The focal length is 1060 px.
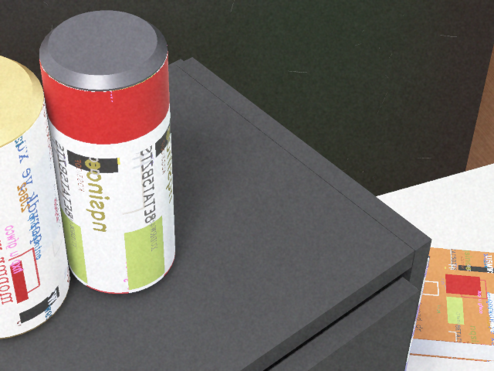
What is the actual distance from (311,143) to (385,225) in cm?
102.2

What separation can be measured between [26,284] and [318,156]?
0.190m

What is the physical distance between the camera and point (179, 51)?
1360 millimetres

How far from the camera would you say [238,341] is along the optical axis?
19.53 inches

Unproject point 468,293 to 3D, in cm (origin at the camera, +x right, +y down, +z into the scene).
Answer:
(22.6, 10.9, 107.8)

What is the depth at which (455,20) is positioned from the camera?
1.516 meters

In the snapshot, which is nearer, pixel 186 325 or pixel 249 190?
pixel 186 325

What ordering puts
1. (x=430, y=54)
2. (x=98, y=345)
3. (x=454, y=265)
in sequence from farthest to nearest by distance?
(x=430, y=54)
(x=454, y=265)
(x=98, y=345)

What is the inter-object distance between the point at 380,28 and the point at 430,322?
548mm

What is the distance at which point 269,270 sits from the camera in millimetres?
528

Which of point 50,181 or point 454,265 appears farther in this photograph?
point 454,265

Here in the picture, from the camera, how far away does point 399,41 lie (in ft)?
4.921

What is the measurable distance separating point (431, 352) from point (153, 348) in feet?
1.999

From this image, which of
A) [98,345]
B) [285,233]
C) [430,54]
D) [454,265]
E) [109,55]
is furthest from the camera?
[430,54]

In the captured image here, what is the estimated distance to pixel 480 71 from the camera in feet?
5.279

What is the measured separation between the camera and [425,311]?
1060mm

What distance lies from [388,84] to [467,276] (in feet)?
1.692

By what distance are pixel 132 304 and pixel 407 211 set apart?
72.9cm

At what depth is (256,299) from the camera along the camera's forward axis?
514mm

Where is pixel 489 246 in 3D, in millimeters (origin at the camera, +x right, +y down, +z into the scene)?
(266, 67, 1162)

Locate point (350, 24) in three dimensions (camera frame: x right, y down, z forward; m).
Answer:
(0.140, -0.219, 1.442)

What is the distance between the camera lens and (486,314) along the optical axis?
3.475 feet

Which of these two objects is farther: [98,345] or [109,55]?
[98,345]
